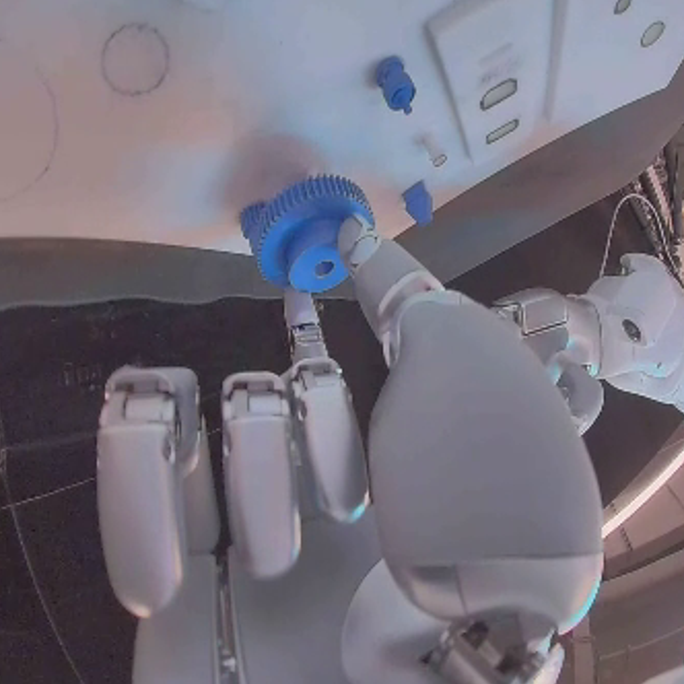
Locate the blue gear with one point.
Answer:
(305, 235)

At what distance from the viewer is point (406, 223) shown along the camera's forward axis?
275 mm

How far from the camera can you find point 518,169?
0.227 m

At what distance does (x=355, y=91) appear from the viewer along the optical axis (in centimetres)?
11.4

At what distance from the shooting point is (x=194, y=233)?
0.526ft

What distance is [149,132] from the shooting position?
89 millimetres

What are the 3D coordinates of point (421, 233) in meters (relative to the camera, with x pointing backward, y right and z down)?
(-0.312, 0.093, -0.104)

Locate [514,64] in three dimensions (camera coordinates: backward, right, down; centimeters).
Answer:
(-10.3, 9.0, -12.3)

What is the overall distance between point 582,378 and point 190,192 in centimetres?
26.7

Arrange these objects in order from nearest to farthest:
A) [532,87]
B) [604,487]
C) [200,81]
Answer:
[200,81] → [532,87] → [604,487]

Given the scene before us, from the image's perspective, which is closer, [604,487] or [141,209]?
[141,209]

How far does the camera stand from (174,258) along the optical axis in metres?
0.171

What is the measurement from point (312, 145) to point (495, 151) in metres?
0.147

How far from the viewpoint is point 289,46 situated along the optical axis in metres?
0.083

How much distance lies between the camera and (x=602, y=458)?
0.825 metres

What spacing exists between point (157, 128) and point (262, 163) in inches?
2.28

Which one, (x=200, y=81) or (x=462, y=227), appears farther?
(x=462, y=227)

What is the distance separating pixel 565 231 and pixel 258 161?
68.2 centimetres
